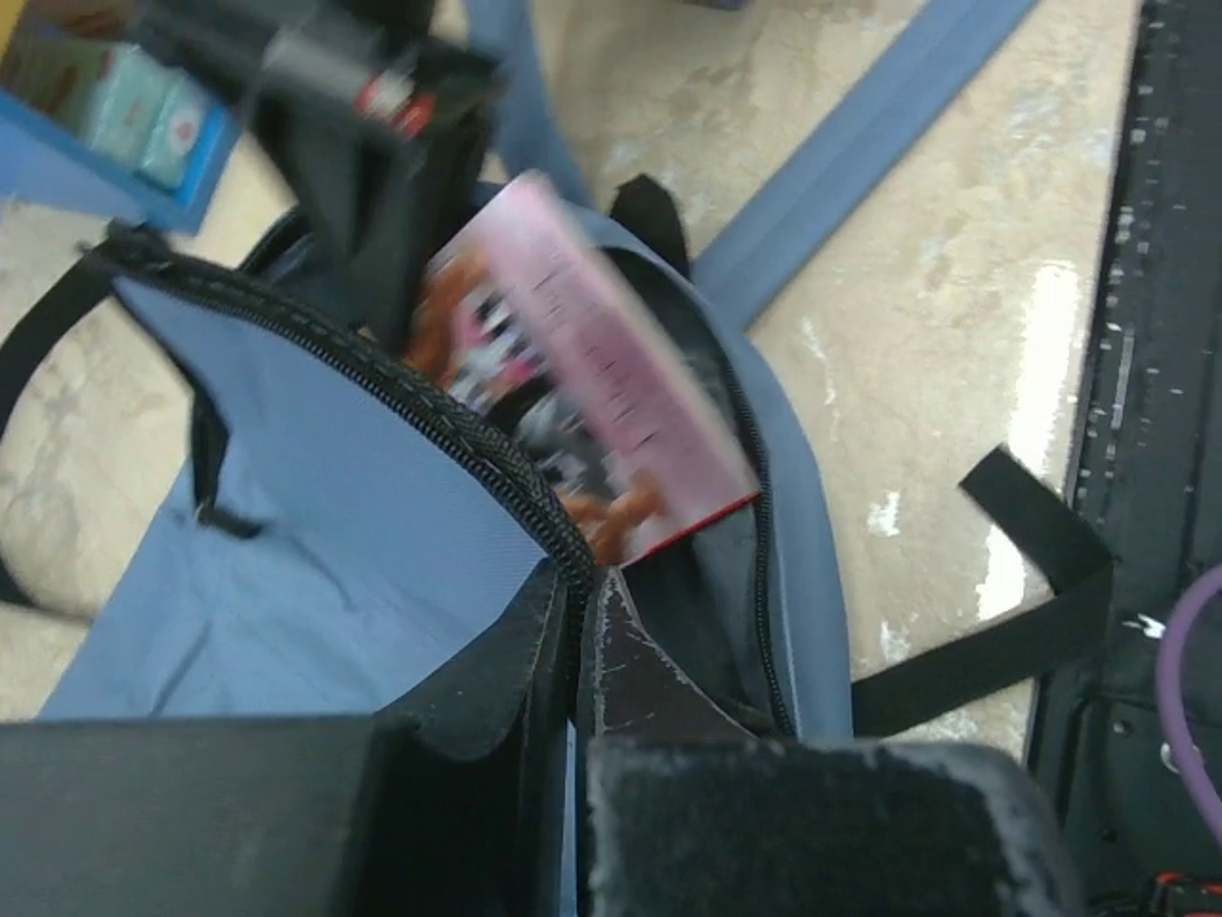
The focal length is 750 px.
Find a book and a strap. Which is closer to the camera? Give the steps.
Book: pixel (558, 352), depth ≈ 25.4 cm
Strap: pixel (1037, 640), depth ≈ 30.8 cm
Compare the depths: 25.4 < 30.8
Closer: book
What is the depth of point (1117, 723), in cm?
29.1
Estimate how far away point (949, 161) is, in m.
0.362
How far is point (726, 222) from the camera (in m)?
0.385
